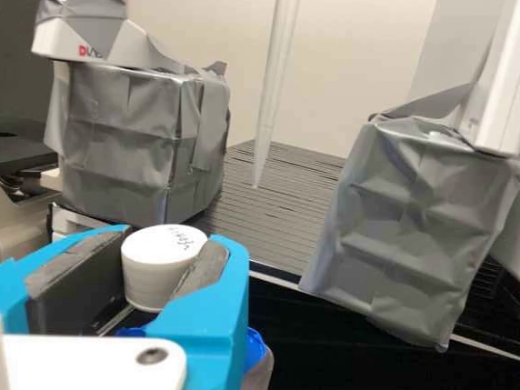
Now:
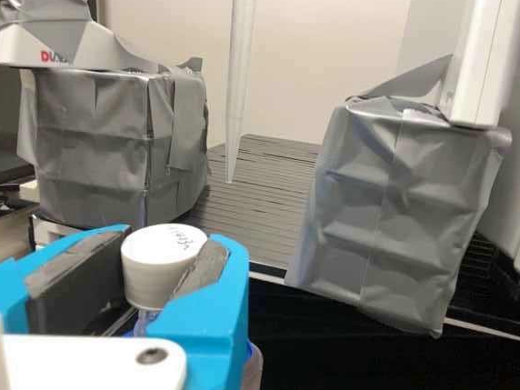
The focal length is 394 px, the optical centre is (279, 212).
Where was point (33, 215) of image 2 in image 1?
[53, 203]
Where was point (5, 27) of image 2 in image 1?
[48, 20]
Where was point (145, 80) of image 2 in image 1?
[179, 82]
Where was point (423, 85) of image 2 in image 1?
[444, 108]
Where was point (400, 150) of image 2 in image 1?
[424, 170]
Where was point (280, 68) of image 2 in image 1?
[295, 77]
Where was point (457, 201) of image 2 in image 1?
[474, 222]
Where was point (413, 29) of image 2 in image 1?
[432, 51]
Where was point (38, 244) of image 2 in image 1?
[55, 231]
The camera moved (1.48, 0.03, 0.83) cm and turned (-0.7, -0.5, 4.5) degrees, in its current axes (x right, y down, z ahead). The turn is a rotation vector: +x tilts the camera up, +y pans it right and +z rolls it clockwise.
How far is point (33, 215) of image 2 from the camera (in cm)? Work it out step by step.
Same point in image 1: (53, 203)
Lens distortion: small
With the camera's turn undone = (53, 203) rotated by (0.7, 0.5, -4.5) degrees = (57, 216)
Shift in x = 57 - 33 = 24 px
Pixels from centre = 57 - 279 = -222 px
Depth = (focal length * move right - pixels from centre * move ahead) / shift = (394 * 1.48 - (-222) * 0.83) / 24 = (583.12 - (-184.26)) / 24 = 767.38 / 24 = 32.0 cm
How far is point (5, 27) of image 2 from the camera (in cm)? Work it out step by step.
Same point in image 1: (48, 20)
Lens distortion: small
With the camera's turn undone = (48, 20) rotated by (0.7, 0.5, -4.5) degrees = (37, 34)
Shift in x = 37 - 5 = 32 px
Pixels from centre = 37 - 279 = -242 px
Depth = (focal length * move right - pixels from centre * move ahead) / shift = (394 * 1.48 - (-242) * 0.83) / 32 = (583.12 - (-200.86)) / 32 = 783.98 / 32 = 24.5 cm
